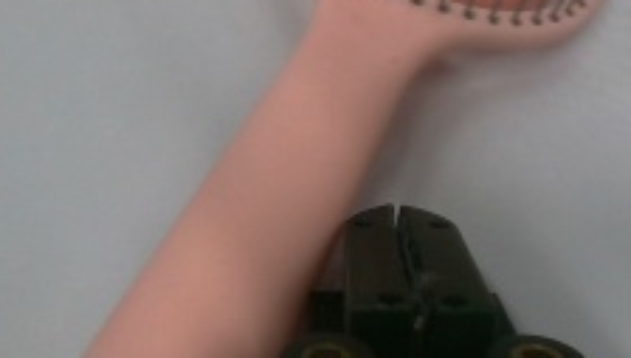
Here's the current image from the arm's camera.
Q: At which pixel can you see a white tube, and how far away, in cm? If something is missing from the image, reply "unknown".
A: unknown
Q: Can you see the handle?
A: yes
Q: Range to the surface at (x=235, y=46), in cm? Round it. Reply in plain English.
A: The camera is separated from the surface at (x=235, y=46) by 13 centimeters.
